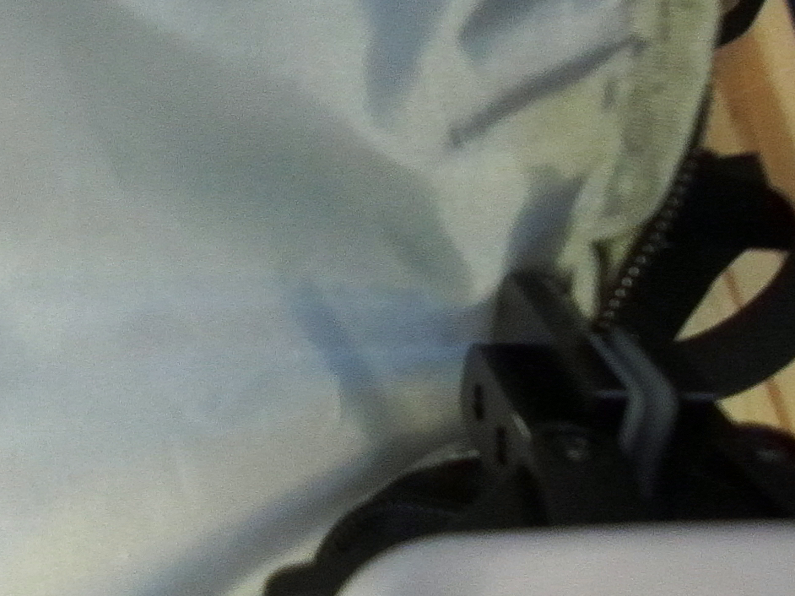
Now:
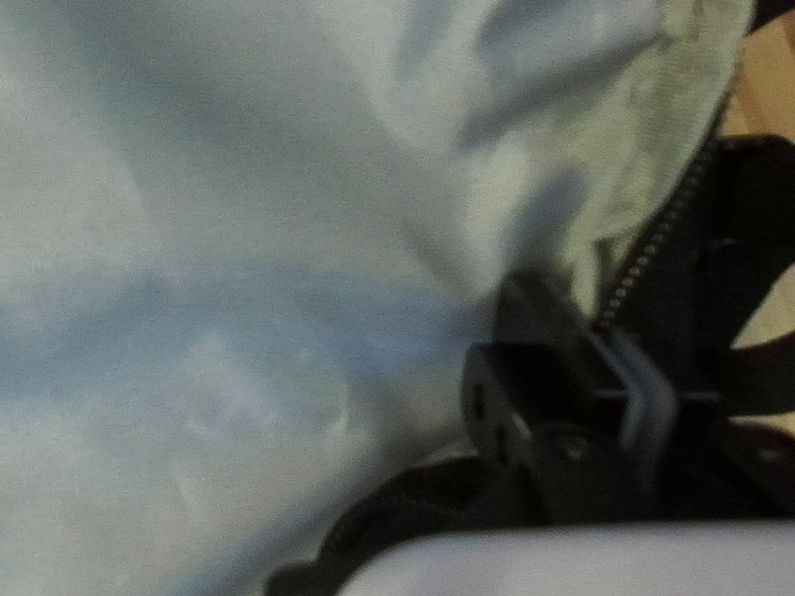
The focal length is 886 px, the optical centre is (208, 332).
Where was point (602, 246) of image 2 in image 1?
moved
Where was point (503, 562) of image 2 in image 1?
on the gripper
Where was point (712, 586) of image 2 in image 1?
on the gripper
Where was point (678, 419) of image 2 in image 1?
on the gripper
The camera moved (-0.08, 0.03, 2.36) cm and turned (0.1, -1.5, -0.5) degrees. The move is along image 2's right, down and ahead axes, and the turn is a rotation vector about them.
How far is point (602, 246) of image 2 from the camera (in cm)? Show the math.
Same point in image 1: it moved, so can't triangulate
Depth ≈ 15.5 cm
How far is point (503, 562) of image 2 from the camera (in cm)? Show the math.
Same point in image 1: it moves with the camera, so can't triangulate
Depth ≈ 8.9 cm
